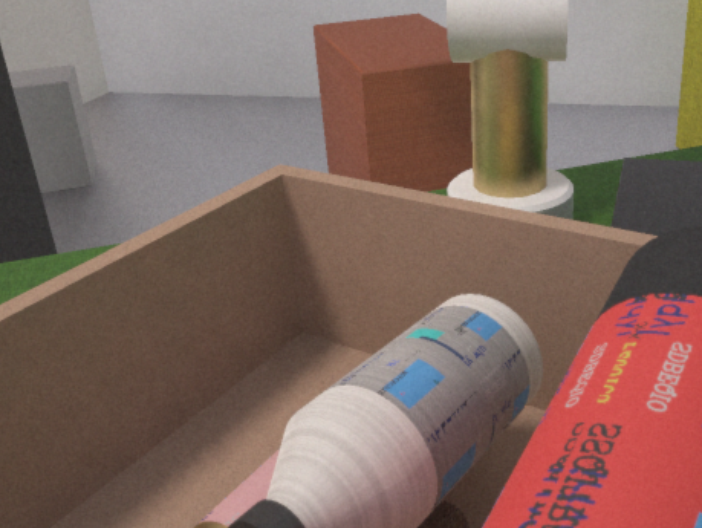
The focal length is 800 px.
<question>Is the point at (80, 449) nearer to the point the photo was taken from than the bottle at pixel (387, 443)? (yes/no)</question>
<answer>no</answer>
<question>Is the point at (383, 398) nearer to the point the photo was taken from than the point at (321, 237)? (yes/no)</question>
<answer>yes</answer>
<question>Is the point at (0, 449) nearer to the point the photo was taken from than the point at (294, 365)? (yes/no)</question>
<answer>yes</answer>
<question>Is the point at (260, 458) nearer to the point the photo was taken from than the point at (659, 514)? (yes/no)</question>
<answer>no</answer>
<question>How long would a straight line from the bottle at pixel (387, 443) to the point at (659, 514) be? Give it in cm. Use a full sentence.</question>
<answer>As the crow flies, the bottle at pixel (387, 443) to the point at (659, 514) is 11.6 cm.</answer>
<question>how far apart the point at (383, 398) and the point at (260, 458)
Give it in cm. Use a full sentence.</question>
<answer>The estimated distance from the point at (260, 458) to the point at (383, 398) is 15.8 cm.</answer>
